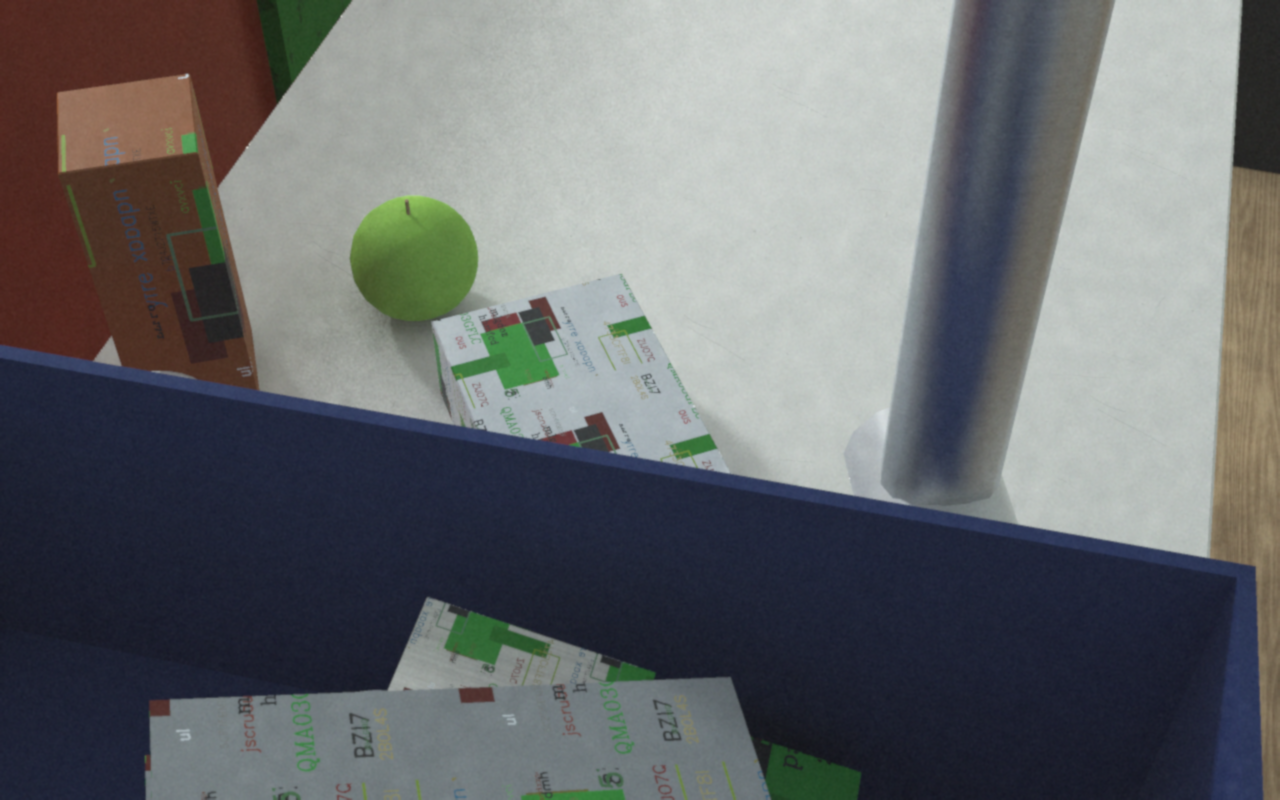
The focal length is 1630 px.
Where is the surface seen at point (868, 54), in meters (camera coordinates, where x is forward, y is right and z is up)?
(1.206, 0.170, 0.256)

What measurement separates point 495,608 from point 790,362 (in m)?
0.322

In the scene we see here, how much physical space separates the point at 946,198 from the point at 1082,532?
33.3 centimetres

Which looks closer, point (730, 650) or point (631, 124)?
point (730, 650)

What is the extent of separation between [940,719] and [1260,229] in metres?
1.935

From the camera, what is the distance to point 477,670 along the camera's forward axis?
0.632 m

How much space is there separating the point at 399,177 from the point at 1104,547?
2.078 ft

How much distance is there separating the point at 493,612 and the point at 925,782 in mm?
216

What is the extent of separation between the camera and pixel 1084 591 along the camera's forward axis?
2.071 ft

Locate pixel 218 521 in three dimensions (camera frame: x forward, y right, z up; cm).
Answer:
(73.3, -19.0, -5.5)

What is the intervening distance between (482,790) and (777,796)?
0.186 m

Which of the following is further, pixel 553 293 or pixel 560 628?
pixel 553 293

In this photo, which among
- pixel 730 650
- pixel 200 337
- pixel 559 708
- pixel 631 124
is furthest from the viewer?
pixel 631 124

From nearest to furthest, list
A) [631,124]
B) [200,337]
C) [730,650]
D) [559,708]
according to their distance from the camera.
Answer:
[559,708] → [730,650] → [200,337] → [631,124]

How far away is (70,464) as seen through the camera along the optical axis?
72.8 cm

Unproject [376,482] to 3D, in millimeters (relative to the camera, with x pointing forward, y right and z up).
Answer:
(685, -111, -35)

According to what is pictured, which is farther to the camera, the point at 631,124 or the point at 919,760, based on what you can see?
the point at 631,124

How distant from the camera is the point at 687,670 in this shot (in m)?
0.734

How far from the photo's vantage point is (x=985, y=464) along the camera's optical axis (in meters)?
0.735

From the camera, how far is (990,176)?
24.04 inches

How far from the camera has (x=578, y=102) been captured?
116.5cm

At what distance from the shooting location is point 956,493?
74.5 cm

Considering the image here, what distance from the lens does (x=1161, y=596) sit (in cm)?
62.3
